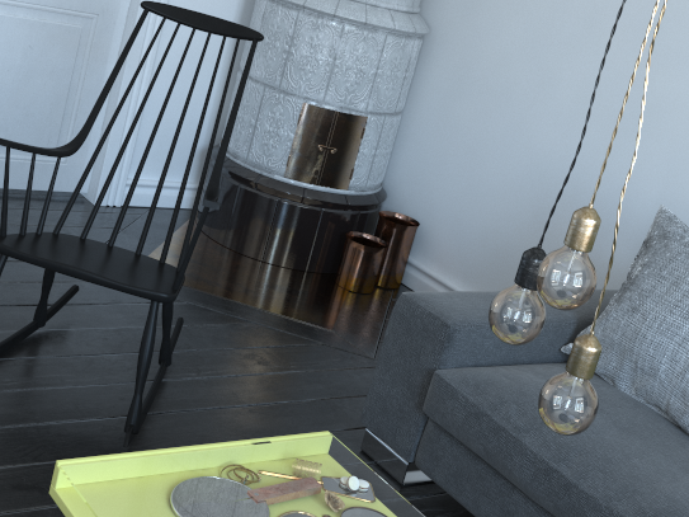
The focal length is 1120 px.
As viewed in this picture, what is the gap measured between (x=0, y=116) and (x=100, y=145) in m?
1.23

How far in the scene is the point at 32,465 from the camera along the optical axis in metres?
2.66

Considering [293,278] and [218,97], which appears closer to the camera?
[293,278]

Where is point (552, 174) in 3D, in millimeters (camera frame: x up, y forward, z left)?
(310, 4113, -765)

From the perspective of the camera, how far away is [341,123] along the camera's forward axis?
4.35m

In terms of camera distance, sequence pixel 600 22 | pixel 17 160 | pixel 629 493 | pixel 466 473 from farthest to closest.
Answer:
pixel 17 160 → pixel 600 22 → pixel 466 473 → pixel 629 493

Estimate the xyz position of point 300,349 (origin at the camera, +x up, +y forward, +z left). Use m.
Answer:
(-0.30, 3.75, 0.15)

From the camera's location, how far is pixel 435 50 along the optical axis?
4.58 m

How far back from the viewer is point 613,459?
8.72 feet

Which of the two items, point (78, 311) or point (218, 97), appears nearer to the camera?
point (78, 311)

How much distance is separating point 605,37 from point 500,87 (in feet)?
1.68

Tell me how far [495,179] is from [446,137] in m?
0.33

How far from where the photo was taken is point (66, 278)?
3.77 m

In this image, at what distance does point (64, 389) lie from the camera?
9.99 ft

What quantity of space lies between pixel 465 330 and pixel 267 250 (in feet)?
5.48

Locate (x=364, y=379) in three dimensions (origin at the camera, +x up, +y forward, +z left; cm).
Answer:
(-39, 367, -6)

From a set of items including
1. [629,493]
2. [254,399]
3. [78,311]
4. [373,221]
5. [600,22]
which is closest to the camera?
[629,493]

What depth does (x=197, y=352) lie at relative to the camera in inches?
138

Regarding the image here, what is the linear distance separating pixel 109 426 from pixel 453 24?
235 cm

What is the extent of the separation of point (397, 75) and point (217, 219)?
93 centimetres

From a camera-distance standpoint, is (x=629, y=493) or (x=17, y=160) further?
(x=17, y=160)

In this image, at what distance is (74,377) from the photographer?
3124mm

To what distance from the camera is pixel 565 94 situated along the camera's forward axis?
4068mm
